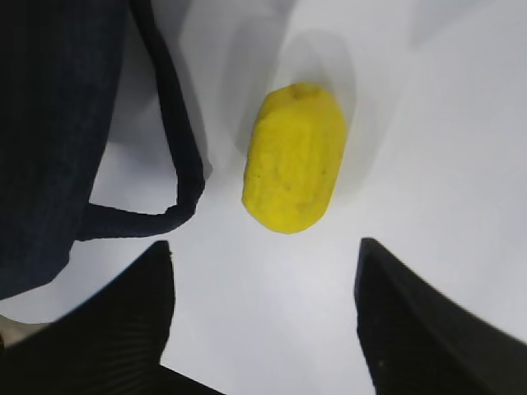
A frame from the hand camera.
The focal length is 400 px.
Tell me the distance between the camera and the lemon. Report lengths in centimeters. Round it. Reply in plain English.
17 cm from the camera.

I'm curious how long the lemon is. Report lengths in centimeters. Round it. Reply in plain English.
7 cm end to end.

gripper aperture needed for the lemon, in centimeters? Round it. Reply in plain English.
I'd put it at 4 cm.

